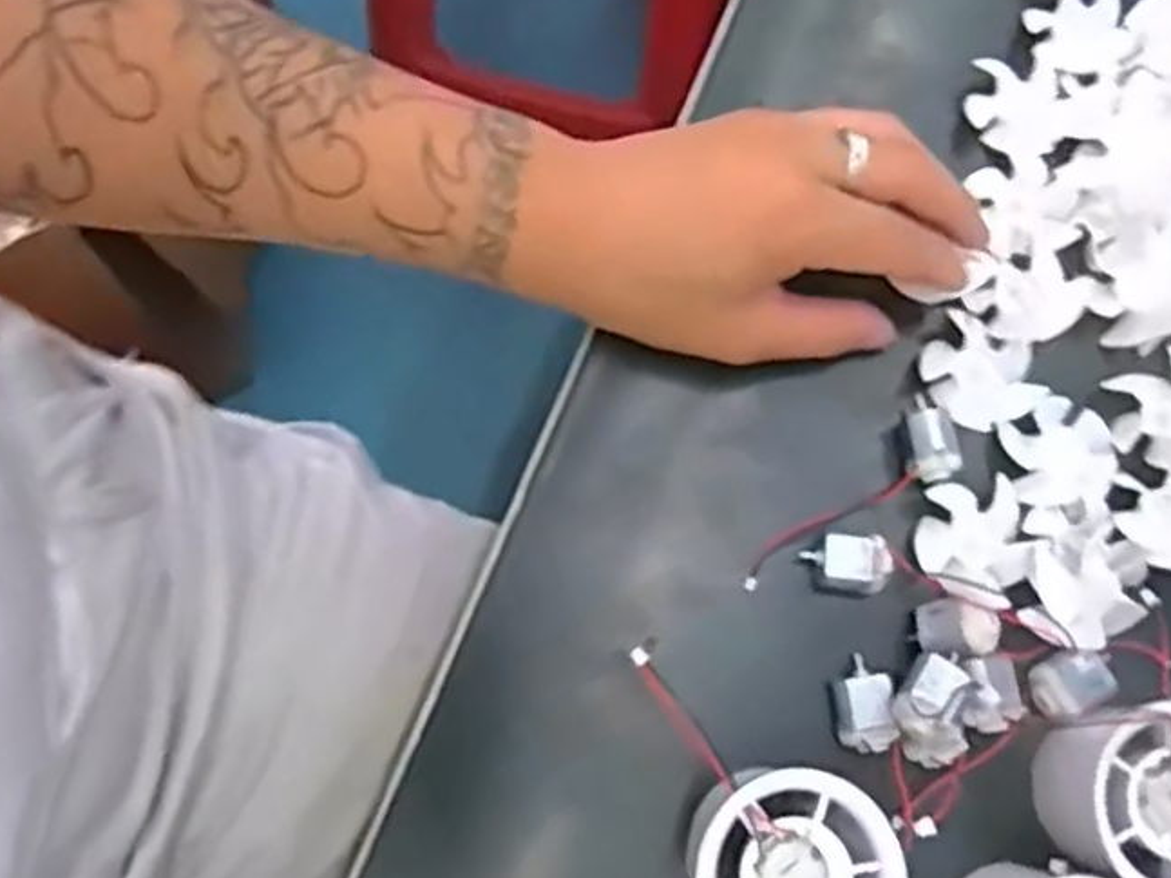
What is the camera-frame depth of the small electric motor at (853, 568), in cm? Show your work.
Opposite edges: (800, 559), (895, 567)
Physical span parallel to the image plane ≈ 3.2 cm
Span in pixels = √((895 − 800)² + (567 − 559)²) = 95 px
Focal length ≈ 1120 px
Distance = focal length × physical span ÷ span in pixels = 1120 × 3.2 ÷ 95 = 37.7 cm
